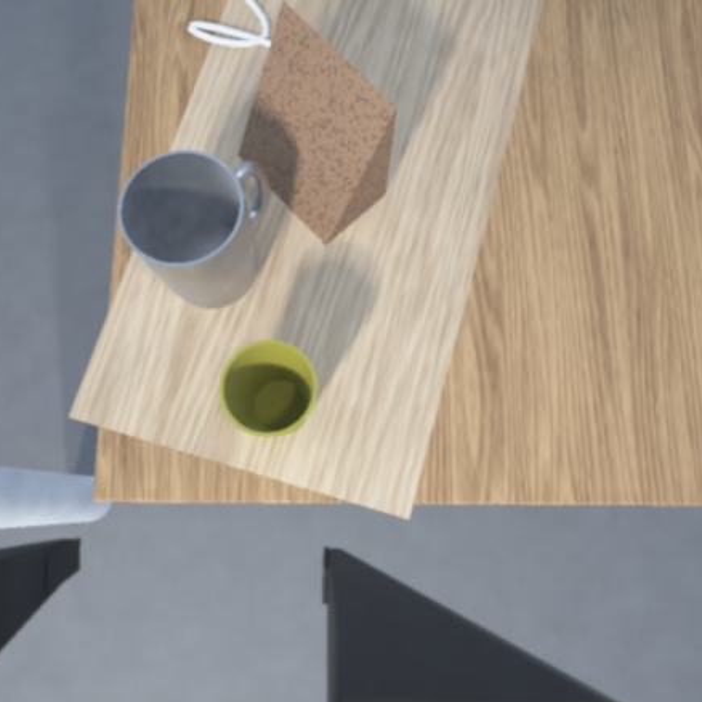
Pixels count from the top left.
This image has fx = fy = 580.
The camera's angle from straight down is 15°.
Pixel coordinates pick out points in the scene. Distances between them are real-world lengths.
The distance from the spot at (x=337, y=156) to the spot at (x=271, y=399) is 193 mm.
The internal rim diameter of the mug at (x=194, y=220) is 81 mm.
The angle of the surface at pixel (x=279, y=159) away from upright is 31°.
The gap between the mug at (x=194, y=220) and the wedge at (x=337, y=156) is 30 mm.
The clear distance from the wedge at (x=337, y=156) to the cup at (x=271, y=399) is 117 mm.
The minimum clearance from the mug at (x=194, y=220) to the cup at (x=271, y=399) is 58 mm.
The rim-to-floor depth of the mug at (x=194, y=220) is 97 mm.
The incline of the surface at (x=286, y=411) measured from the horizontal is 0°.
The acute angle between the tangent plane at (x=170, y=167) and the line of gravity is 0°.
